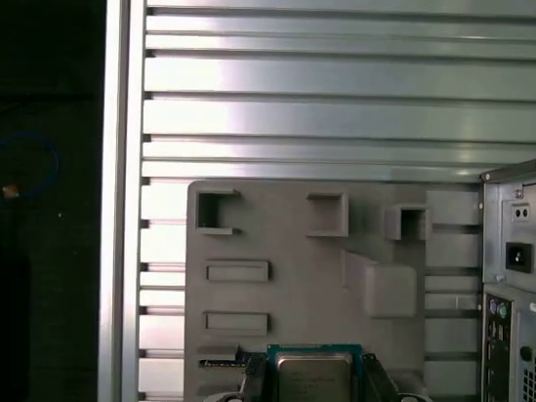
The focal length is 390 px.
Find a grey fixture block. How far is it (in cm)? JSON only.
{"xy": [386, 288], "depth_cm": 21.2}
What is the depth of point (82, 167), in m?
1.198
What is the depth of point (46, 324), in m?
1.183
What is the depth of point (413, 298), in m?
0.212
